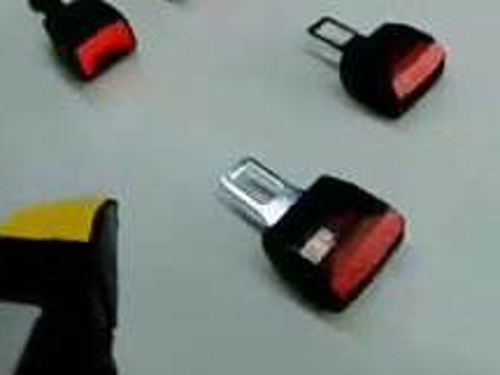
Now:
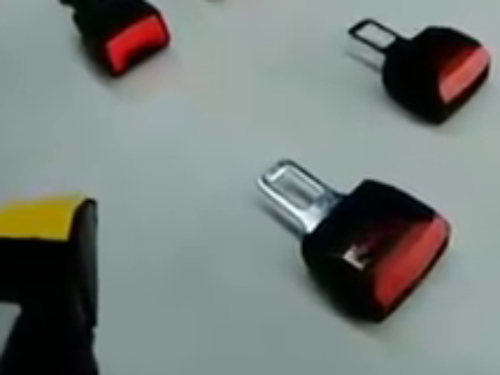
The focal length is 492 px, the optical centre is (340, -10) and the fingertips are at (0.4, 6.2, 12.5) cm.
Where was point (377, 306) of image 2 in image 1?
[336, 297]
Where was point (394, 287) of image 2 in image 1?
[350, 279]
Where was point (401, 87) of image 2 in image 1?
[357, 83]
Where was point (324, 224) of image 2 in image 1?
[284, 219]
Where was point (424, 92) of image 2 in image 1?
[379, 87]
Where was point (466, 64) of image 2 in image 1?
[420, 59]
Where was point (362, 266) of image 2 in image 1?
[318, 259]
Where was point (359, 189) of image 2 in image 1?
[316, 184]
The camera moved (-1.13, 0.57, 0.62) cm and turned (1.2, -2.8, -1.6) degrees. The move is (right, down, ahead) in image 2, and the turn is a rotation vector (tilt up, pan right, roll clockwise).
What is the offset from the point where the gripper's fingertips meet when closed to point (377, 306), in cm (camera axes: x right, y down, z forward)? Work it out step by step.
Match in image 1: (336, 297)
Lens distortion: too large to triangulate
Depth ≈ 15.8 cm
Right of the camera ≈ 1.4 cm
Down from the camera ≈ 11.9 cm
Offset = (right, down, depth) − fingertips = (1.4, 11.9, 15.8) − (0.4, 6.2, 12.5) = (1.0, 5.7, 3.3) cm
If I closed now, would that point be between the fingertips? no
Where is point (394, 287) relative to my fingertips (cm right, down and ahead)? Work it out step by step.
Match in image 1: (350, 279)
Lens distortion: too large to triangulate
Depth ≈ 16.0 cm
Right of the camera ≈ 2.0 cm
Down from the camera ≈ 11.2 cm
Offset = (right, down, depth) − fingertips = (2.0, 11.2, 16.0) − (0.4, 6.2, 12.5) = (1.6, 5.0, 3.5) cm
If I closed now, would that point be between the fingertips? no
